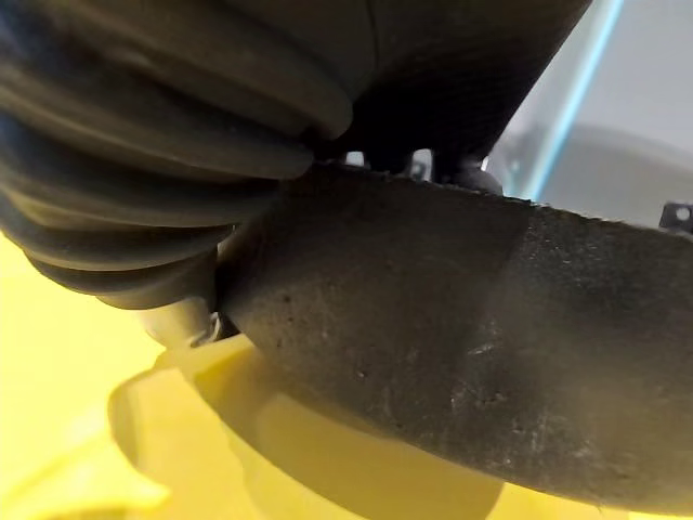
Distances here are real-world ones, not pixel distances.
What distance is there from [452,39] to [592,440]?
0.259 ft

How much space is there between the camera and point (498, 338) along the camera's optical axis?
0.07 meters

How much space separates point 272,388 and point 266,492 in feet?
0.11

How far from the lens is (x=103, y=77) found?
0.127ft

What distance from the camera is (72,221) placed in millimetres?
52

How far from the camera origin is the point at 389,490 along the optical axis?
110 millimetres

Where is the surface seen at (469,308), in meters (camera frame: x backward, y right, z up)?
(-0.068, 0.027, -0.007)

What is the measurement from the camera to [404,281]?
0.236ft

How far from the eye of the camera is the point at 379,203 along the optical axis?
69mm

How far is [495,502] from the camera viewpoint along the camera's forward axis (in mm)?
104

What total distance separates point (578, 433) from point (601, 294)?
29mm

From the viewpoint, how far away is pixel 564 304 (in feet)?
0.20

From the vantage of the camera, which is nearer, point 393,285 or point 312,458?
point 393,285

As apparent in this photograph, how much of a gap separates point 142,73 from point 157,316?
0.187ft

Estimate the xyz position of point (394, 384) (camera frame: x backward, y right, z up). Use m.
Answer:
(-0.077, 0.013, -0.026)

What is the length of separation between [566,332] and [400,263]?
0.111 feet

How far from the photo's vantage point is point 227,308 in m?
0.09

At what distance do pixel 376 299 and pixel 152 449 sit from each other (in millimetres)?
98

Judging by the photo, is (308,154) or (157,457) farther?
(157,457)

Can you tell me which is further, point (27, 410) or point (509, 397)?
point (27, 410)

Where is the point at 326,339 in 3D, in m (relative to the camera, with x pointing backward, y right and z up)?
(-0.082, -0.003, -0.017)
